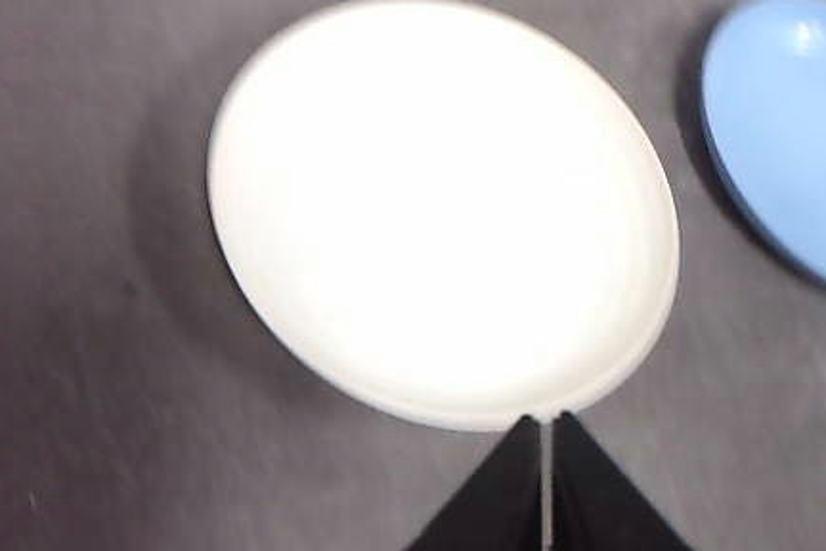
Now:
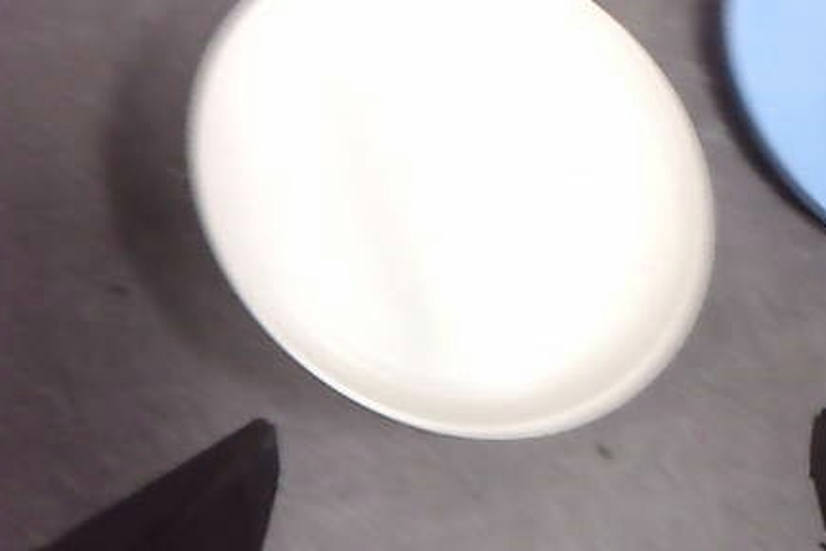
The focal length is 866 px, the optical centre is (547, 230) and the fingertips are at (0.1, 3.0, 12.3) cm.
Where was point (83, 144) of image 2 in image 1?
[110, 160]
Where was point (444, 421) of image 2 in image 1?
[418, 408]
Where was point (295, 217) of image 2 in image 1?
[298, 231]
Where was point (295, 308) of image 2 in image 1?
[290, 307]
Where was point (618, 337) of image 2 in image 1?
[588, 350]
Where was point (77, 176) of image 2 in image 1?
[101, 188]
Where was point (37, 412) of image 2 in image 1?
[45, 392]
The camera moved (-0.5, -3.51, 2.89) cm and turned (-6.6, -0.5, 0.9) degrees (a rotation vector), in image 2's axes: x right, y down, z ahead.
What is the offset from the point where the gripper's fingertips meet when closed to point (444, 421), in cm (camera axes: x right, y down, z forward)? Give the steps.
Same point in image 1: (418, 408)
Lens distortion: small
Without the rotation = (418, 408) rotated by (6.6, 0.5, -0.9) degrees = (430, 308)
Disparity in y = 308 - 421 = -113 px
Pixels from centre = 308 - 230 = 78 px
Depth = (focal length × move down - pixels from centre × move ahead) / disparity = (866 × (-3.51) - 78 × 2.89) / (-113) = (-3039.66 - 225.42) / (-113) = -3265.08 / (-113) = 28.9 cm
Right of the camera = (x - centre x) × depth / focal length = (444 - 547) × 28.9 / 866 = -3.4 cm
Down from the camera = (y - centre y) × depth / focal length = (421 - 230) × 28.9 / 866 = 6.4 cm
Offset = (right, down, depth) - fingertips = (-3.4, 6.4, 28.9) - (0.1, 3.0, 12.3) = (-3.5, 3.4, 16.6) cm
Would closing now pinch that exact spot? no
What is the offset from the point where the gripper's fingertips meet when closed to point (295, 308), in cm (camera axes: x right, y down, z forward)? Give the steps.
Same point in image 1: (290, 307)
Lens distortion: small
Without the rotation = (290, 307) rotated by (6.6, 0.5, -0.9) degrees = (300, 211)
Disparity in y = 211 - 308 = -97 px
Pixels from centre = 211 - 230 = -19 px
Depth = (focal length × move down - pixels from centre × move ahead) / disparity = (866 × (-3.51) - (-19) × 2.89) / (-97) = (-3039.66 - (-54.91)) / (-97) = -2984.75 / (-97) = 30.8 cm
Right of the camera = (x - centre x) × depth / focal length = (295 - 547) × 30.8 / 866 = -9.0 cm
Down from the camera = (y - centre y) × depth / focal length = (308 - 230) × 30.8 / 866 = 2.8 cm
Offset = (right, down, depth) - fingertips = (-9.0, 2.8, 30.8) - (0.1, 3.0, 12.3) = (-9.1, -0.2, 18.5) cm
Would closing now pinch that exact spot? no
